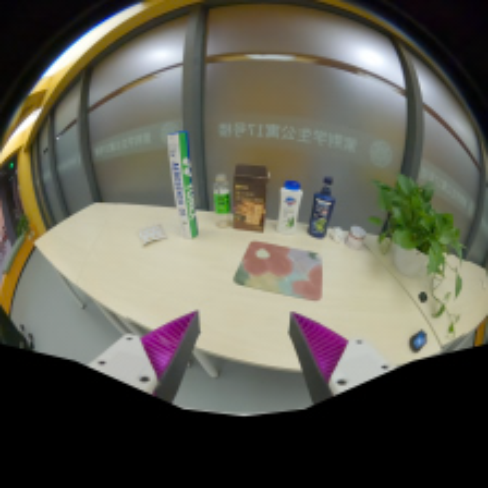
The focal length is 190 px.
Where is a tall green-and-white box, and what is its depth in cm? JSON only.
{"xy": [184, 186], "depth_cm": 56.8}
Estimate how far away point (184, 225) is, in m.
0.664
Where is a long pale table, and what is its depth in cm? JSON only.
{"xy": [131, 273], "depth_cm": 55.2}
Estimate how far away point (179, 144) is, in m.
0.483
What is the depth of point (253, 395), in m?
0.823
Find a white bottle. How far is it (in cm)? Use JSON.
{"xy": [290, 208], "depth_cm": 66.2}
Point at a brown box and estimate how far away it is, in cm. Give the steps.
Location: (251, 197)
Endpoints: (234, 197), (264, 197)
Span in the image = 264 - 234 = 30 px
Real span: about 10.9 cm
Depth = focal length * real span / span in the image = 190 * 10.9 / 30 = 69.0 cm
